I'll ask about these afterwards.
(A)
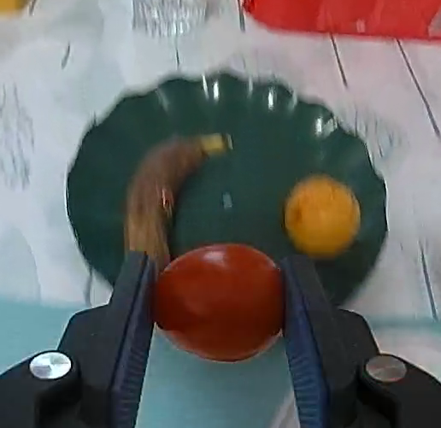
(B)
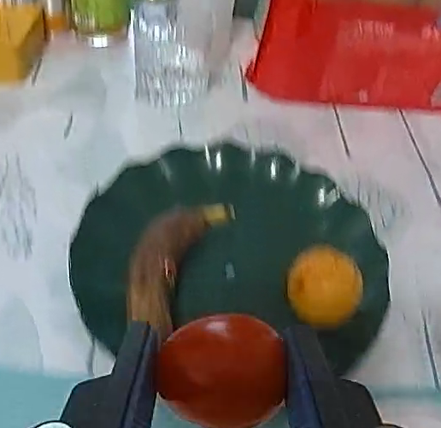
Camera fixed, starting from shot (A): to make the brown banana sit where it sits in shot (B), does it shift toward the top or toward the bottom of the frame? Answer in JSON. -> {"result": "toward the bottom"}
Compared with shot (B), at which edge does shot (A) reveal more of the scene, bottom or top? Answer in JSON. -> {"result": "bottom"}
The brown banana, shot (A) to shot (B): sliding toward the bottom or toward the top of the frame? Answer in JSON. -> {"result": "toward the bottom"}
